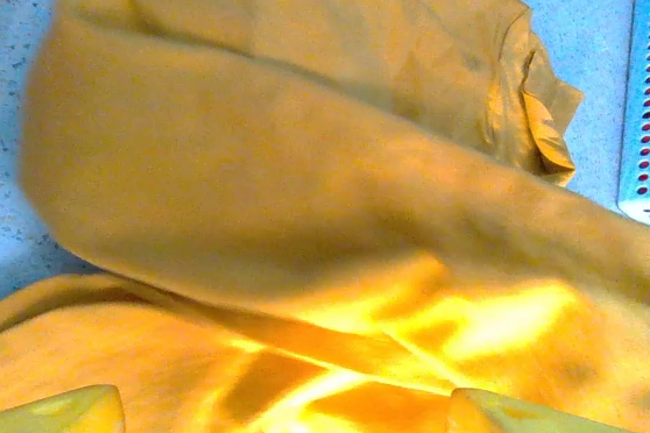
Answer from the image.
Query: I'm trying to aim at the yellow t-shirt at pixel (x=289, y=176) — tell me the sideways and up/down shift.
a. right: 0.1 centimetres and down: 2.2 centimetres
b. right: 0.1 centimetres and up: 2.2 centimetres
Result: b. right: 0.1 centimetres and up: 2.2 centimetres
Query: Along the approach axis only, how far from the fingertips to the yellow t-shirt at pixel (x=289, y=176)?
a. 13.4 centimetres
b. 8.6 centimetres
c. 20.7 centimetres
Result: b. 8.6 centimetres
